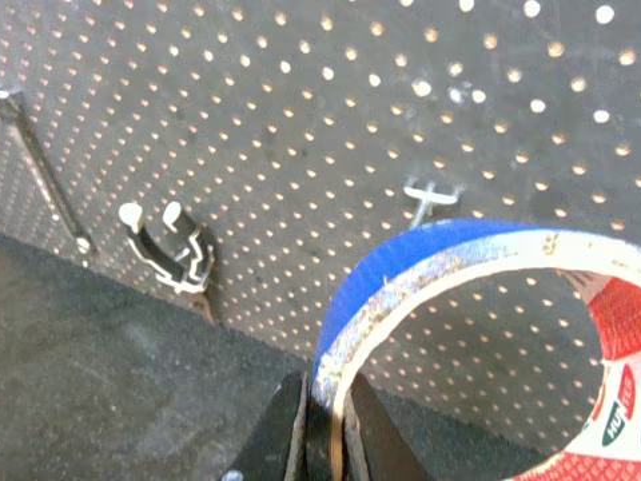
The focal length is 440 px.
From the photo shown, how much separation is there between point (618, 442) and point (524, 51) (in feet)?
0.525

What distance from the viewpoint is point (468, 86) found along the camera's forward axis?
0.212 metres

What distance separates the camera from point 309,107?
0.259 metres

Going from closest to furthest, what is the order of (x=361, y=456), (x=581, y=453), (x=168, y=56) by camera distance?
(x=361, y=456) → (x=581, y=453) → (x=168, y=56)

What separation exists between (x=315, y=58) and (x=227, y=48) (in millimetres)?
57

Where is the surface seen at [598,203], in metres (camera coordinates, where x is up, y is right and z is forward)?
(0.019, 0.142, 0.220)

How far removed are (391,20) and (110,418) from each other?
1.232 feet

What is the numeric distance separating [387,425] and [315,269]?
0.279 m

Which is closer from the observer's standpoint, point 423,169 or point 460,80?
point 460,80

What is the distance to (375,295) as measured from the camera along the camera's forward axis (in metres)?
0.080

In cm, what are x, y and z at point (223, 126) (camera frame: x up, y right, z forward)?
(7.8, -6.6, 30.1)

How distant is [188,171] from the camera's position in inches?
13.81

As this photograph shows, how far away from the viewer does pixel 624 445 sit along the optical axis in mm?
103

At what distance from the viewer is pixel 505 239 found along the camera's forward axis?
7.9cm

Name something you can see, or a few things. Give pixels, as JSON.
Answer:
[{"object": "bare metal hook", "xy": [430, 201]}, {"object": "blue tape roll", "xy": [460, 289]}]

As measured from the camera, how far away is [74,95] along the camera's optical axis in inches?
13.62

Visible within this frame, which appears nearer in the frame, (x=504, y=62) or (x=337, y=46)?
(x=504, y=62)

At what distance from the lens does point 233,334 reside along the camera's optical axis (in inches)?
16.62
